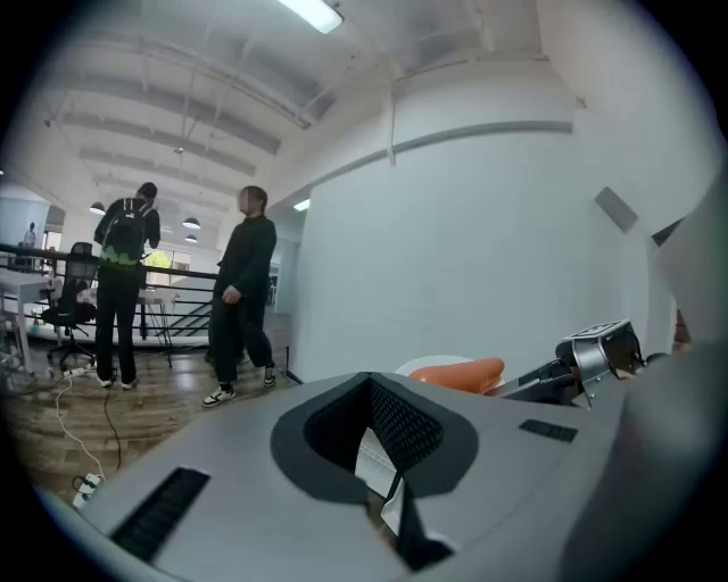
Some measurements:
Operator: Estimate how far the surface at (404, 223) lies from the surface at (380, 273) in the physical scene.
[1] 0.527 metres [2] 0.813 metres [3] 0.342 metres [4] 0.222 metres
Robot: [3] 0.342 metres
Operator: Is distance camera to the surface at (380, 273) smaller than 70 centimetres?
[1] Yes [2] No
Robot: [2] No
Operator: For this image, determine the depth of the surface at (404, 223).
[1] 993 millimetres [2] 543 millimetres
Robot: [1] 993 millimetres
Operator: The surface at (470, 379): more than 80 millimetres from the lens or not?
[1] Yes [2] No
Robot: [1] Yes
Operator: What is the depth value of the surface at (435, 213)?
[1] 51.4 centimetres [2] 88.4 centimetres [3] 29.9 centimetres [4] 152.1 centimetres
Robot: [2] 88.4 centimetres
